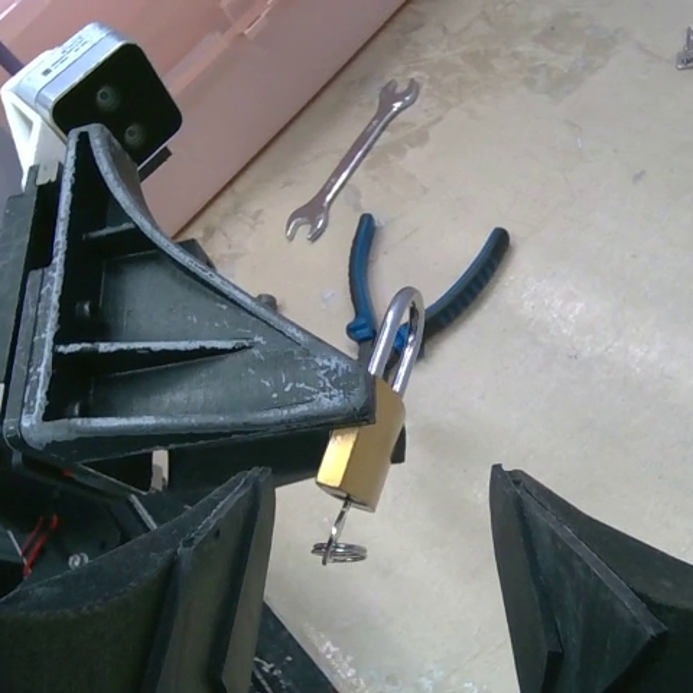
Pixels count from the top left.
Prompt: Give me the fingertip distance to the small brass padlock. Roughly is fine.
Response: 0.01 m

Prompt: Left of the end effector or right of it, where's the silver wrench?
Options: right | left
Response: left

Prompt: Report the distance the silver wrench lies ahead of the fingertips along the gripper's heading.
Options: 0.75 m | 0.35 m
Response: 0.35 m

